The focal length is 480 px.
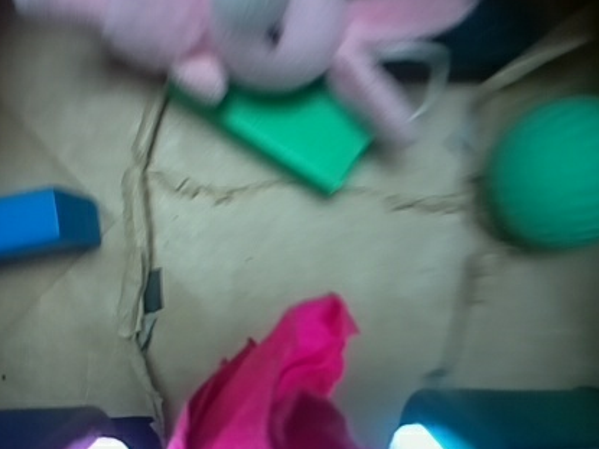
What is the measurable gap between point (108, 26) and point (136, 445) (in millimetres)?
132

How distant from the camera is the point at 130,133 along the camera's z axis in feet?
0.53

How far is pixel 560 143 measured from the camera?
13.2 centimetres

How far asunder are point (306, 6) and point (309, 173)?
49mm

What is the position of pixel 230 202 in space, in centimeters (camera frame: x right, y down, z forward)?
(-2.3, -0.8, 16.4)

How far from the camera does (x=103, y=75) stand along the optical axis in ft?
0.53

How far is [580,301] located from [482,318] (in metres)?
0.03

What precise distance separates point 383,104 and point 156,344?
10.5cm

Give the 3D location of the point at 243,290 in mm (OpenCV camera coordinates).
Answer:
(-19, 23, 162)

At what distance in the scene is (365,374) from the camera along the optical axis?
16.5cm

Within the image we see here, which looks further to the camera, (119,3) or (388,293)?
(388,293)

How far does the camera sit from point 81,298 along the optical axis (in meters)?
0.16

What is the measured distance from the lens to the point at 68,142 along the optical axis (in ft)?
0.52

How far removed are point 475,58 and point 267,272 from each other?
9.2cm

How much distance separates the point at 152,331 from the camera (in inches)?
6.22

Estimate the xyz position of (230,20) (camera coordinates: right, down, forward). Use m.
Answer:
(-0.016, -0.049, 0.117)

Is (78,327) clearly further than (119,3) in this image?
Yes

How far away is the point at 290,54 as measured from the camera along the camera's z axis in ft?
0.41

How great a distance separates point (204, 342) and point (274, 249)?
0.04 metres

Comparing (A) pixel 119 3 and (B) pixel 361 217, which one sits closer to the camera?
(A) pixel 119 3

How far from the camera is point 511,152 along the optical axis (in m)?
0.14
